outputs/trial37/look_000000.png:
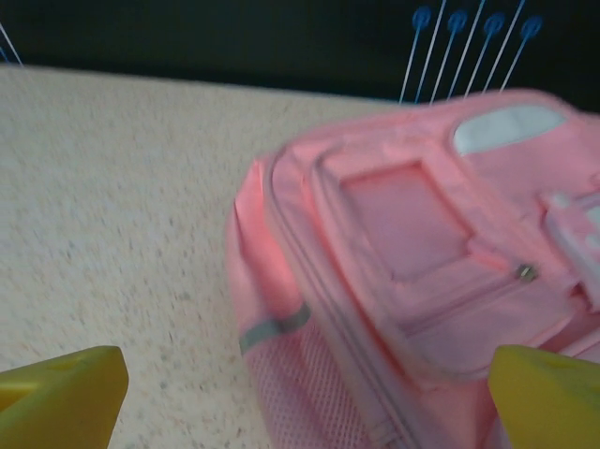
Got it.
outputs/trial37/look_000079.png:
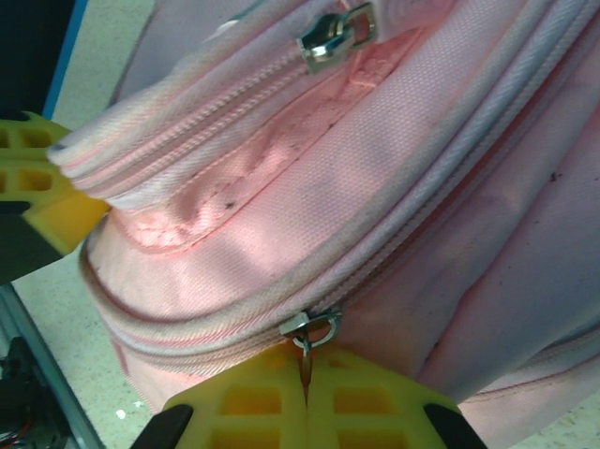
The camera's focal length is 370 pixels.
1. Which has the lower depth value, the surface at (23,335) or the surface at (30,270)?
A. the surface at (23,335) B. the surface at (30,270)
B
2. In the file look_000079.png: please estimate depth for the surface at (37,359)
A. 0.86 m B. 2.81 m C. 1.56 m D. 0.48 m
D
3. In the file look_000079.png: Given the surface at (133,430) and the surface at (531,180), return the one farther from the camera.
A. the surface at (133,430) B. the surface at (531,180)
A
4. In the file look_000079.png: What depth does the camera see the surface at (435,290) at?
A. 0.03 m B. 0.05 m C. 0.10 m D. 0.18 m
C
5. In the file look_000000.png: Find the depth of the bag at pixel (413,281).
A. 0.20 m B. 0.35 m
A
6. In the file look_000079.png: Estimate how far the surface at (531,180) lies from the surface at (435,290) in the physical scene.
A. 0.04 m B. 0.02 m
A
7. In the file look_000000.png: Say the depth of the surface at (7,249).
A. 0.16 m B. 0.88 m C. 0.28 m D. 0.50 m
C
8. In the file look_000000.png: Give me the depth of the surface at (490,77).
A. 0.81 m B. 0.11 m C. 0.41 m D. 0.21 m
C
